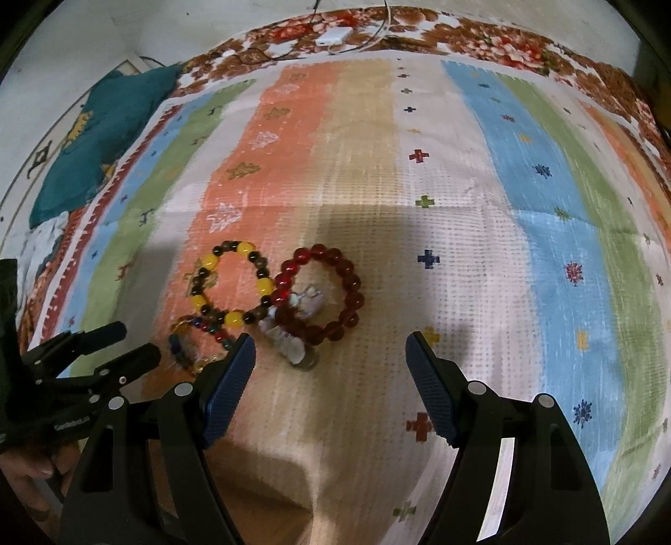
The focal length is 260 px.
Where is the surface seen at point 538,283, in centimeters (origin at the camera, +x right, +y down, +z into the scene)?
(15.8, 0.7, 15.4)

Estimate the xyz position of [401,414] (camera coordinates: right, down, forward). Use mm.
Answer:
(41, 86, 139)

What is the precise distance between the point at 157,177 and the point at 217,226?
0.696 ft

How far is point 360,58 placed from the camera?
382 millimetres

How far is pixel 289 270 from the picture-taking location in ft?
0.643

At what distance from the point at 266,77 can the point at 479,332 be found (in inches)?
22.53

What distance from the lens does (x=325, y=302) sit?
0.183 metres

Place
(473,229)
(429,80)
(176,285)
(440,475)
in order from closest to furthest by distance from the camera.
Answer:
(440,475), (473,229), (176,285), (429,80)

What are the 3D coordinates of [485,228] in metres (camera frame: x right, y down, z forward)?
(0.122, -0.037, 0.182)

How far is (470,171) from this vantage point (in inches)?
8.33

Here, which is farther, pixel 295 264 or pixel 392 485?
pixel 295 264

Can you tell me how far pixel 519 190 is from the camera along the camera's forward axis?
0.629 ft

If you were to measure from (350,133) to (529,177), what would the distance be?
20.8 cm

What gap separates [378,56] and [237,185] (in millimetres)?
414

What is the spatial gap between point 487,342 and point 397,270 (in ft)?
0.272

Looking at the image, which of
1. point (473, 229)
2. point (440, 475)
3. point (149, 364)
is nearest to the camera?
point (440, 475)

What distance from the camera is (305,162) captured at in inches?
10.13

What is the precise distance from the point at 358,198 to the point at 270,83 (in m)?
0.373

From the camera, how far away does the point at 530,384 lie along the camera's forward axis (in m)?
0.125

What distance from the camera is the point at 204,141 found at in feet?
1.088

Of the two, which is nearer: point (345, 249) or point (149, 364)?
point (149, 364)

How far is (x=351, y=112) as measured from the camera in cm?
29.2

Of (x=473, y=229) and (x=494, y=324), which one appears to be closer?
(x=494, y=324)
